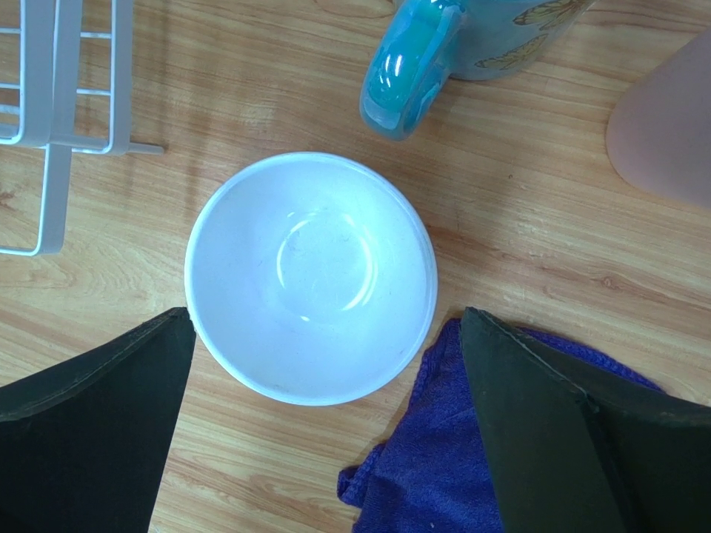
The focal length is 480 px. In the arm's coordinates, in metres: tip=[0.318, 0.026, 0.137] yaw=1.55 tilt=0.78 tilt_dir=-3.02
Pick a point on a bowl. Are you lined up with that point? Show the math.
Bowl: pixel (312, 278)
Where the gripper would land if it went straight down: (358, 273)
Error right in the image ~ -0.026 m
Error up in the image ~ -0.004 m
Image right, in the arm's axes = (cos(yaw), sin(yaw)) = (cos(1.55), sin(1.55)) = (0.021, 1.000)
Image up, in the arm's axes = (-sin(yaw), cos(yaw)) = (-1.000, 0.021)
Move = error right * image right + error up * image up = -0.026 * (0.021, 1.000) + (-0.004) * (-1.000, 0.021) = (0.003, -0.026) m
Target = tip + move = (0.318, 0.026) + (0.003, -0.026) = (0.321, 0.000) m
Length of the move = sqrt(0.003**2 + (-0.026)**2) = 0.026 m
Lined up (within 0.02 m)? 0.026 >= 0.02, so no
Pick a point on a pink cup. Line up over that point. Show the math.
Pink cup: pixel (706, 132)
Where the gripper would land if it went straight down: (358, 273)
Error right in the image ~ 0.110 m
Error up in the image ~ 0.054 m
Image right, in the arm's axes = (cos(yaw), sin(yaw)) = (cos(1.55), sin(1.55)) = (0.021, 1.000)
Image up, in the arm's axes = (-sin(yaw), cos(yaw)) = (-1.000, 0.021)
Move = error right * image right + error up * image up = 0.110 * (0.021, 1.000) + 0.054 * (-1.000, 0.021) = (-0.052, 0.111) m
Target = tip + move = (0.318, 0.026) + (-0.052, 0.111) = (0.266, 0.137) m
Length of the move = sqrt((-0.052)**2 + 0.111**2) = 0.123 m
Lined up before the move (within 0.02 m)? 0.123 >= 0.02, so no
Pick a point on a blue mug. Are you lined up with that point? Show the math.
Blue mug: pixel (469, 39)
Where the gripper would land if it went straight down: (358, 273)
Error right in the image ~ 0.047 m
Error up in the image ~ 0.093 m
Image right, in the arm's axes = (cos(yaw), sin(yaw)) = (cos(1.55), sin(1.55)) = (0.021, 1.000)
Image up, in the arm's axes = (-sin(yaw), cos(yaw)) = (-1.000, 0.021)
Move = error right * image right + error up * image up = 0.047 * (0.021, 1.000) + 0.093 * (-1.000, 0.021) = (-0.092, 0.049) m
Target = tip + move = (0.318, 0.026) + (-0.092, 0.049) = (0.226, 0.075) m
Length of the move = sqrt((-0.092)**2 + 0.049**2) = 0.104 m
Lined up (within 0.02 m)? 0.104 >= 0.02, so no
